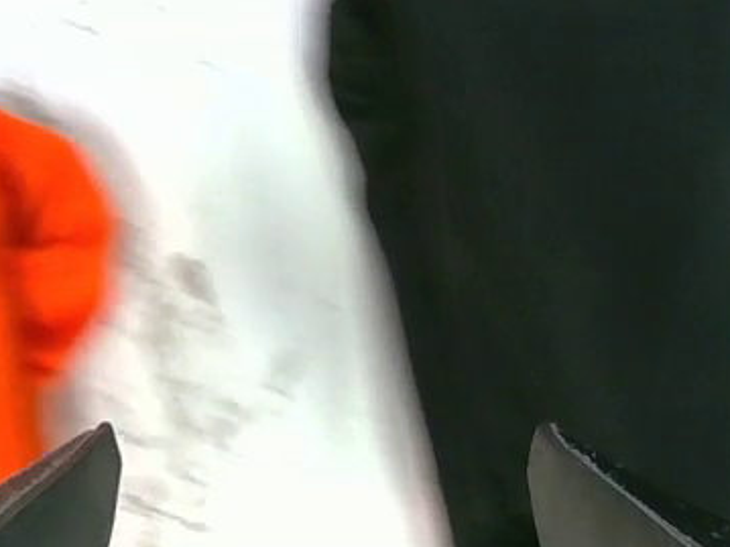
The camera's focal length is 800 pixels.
Query: Does the surface at (613, 196) lie beyond 51 cm of the camera?
Result: no
Query: Does the surface at (409, 377) lie beyond 53 cm of the camera?
Result: no
Query: Does the surface at (181, 456) lie beyond 30 cm of the camera?
Result: no
Query: Does the surface at (175, 159) lie beyond 20 cm of the camera?
Result: yes
Query: Does the surface at (375, 90) lie beyond 11 cm of the camera?
Result: yes
Query: Does the surface at (127, 206) lie beyond 10 cm of the camera?
Result: yes
Query: how far the surface at (348, 419) from the surface at (181, 456)
I need it in centimetres.
Result: 5.2 cm
